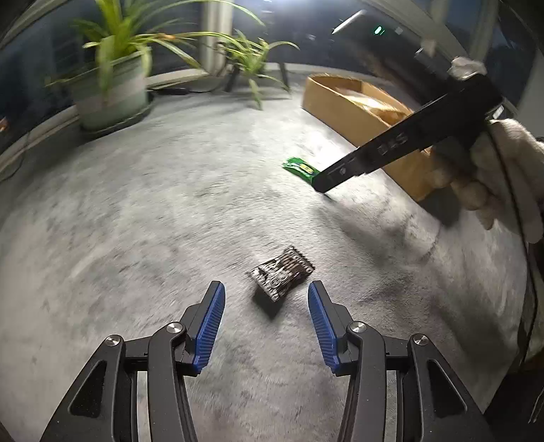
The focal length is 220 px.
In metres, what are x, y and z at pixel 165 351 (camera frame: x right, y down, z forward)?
(-0.037, 0.045, 0.059)

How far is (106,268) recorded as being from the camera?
13.8 cm

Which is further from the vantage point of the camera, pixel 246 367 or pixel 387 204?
pixel 387 204

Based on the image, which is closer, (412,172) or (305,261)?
(305,261)

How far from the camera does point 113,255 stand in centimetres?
14.6

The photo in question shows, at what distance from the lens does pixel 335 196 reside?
220 millimetres

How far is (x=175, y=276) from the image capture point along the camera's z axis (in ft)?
0.481

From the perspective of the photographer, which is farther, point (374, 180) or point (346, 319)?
point (374, 180)

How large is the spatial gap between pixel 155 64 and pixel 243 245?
483 mm

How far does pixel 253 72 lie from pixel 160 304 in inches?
14.00

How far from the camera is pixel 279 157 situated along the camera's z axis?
245 mm

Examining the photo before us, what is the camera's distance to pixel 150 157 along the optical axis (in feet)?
0.723

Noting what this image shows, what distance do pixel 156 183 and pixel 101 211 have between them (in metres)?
0.067

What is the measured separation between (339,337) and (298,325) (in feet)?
0.251

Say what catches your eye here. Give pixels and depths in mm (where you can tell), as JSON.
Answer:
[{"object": "white glove", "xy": [511, 169]}, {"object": "grey carpet", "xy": [165, 214], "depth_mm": 178}, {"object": "dark snack packet", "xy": [282, 272], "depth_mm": 149}]

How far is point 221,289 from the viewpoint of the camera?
4.26 inches

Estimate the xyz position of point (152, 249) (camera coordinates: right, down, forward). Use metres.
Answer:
(-0.096, 0.022, 0.156)

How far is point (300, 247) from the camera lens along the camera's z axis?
177mm
